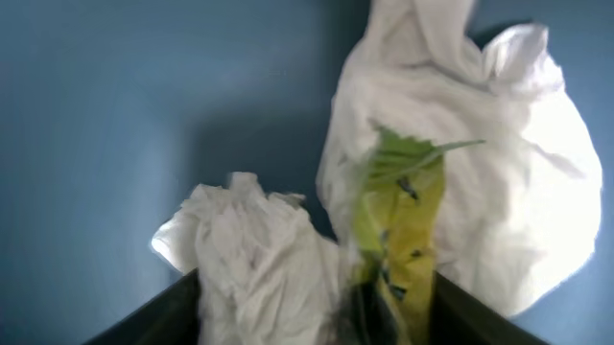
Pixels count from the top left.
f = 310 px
Q: Would the point at [56, 153] be farther from the viewpoint than the point at [432, 213]?
A: yep
Q: Range to the point at [352, 211]? Measure in centimeters. Leave out the unit.
A: 8.0
Q: Need the farther of the point at [38, 291] and the point at [452, 300] from the camera.
A: point at [38, 291]
Q: Is the gap between the camera and the point at [555, 90] smaller than 5 cm?
A: nope
Q: Camera-to-point at [495, 198] range? Measure in centimeters. Leave out the unit.
A: 8.5
